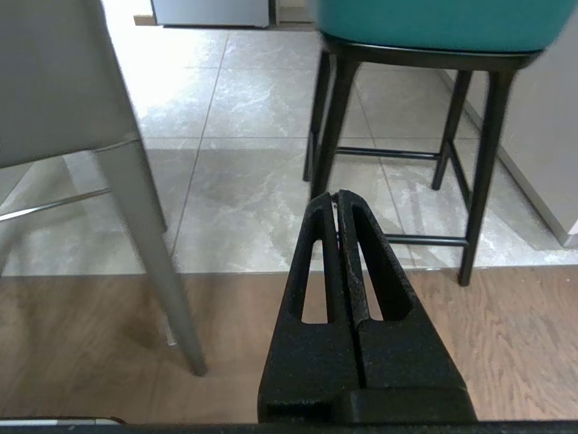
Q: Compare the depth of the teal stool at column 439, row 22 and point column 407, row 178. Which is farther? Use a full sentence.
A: Comparing how far the teal stool at column 439, row 22 and point column 407, row 178 are from the camera, the farther is point column 407, row 178.
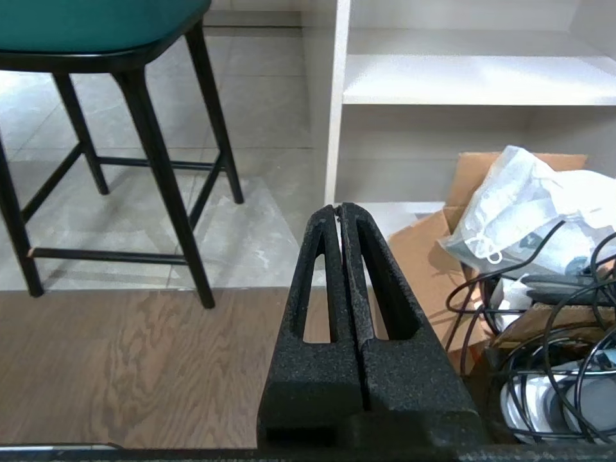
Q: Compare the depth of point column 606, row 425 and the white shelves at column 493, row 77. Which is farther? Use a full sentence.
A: Comparing how far point column 606, row 425 and the white shelves at column 493, row 77 are from the camera, the farther is the white shelves at column 493, row 77.
